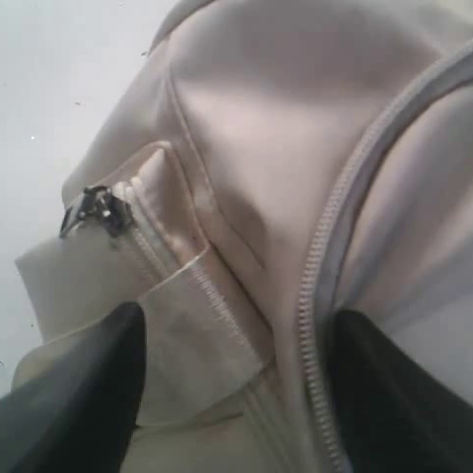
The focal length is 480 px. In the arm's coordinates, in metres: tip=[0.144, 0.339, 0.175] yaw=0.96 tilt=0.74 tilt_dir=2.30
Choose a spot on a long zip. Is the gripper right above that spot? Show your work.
Long zip: at (322, 247)
Where the gripper would land: (238, 345)
Gap right in the image ~ 0.014 m
Gap up in the image ~ 0.021 m
Image right, in the arm's axes = (cos(yaw), sin(yaw)) = (cos(0.96), sin(0.96)) = (0.574, 0.819)
Image up, in the arm's axes = (-sin(yaw), cos(yaw)) = (-0.819, 0.574)
Move = gap right * image right + gap up * image up = 0.014 * (0.574, 0.819) + 0.021 * (-0.819, 0.574) = (-0.009, 0.024) m
Target = tip + move = (0.144, 0.339) + (-0.009, 0.024) = (0.135, 0.363) m
Length of the move = sqrt((-0.009)**2 + 0.024**2) = 0.026 m
Lined up (within 0.02 m)? 0.026 >= 0.02, so no
